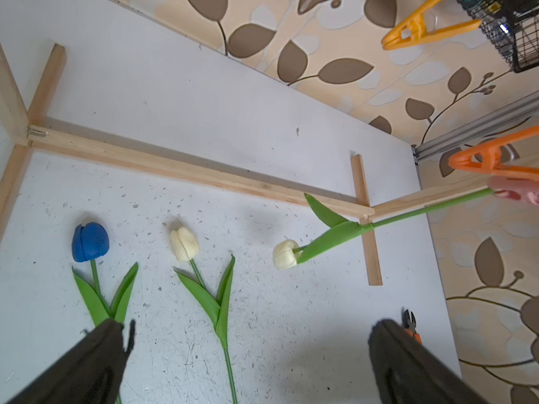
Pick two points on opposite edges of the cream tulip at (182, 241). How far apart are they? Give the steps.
Real span ≈ 4.0 cm
Edges: (177, 230), (191, 259)
Span in pixels = √((191 − 177)² + (259 − 230)²) = 32 px
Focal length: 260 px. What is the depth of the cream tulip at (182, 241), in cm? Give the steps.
Distance from the camera = focal length × real span / span in pixels = 260 × 4.0 / 32 = 32.5 cm
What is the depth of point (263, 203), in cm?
46.6
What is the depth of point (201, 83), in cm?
48.2
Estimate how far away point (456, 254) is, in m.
0.71
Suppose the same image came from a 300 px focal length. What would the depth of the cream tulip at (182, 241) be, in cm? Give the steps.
Distance from the camera = focal length × real span / span in pixels = 300 × 4.0 / 32 = 37.5 cm
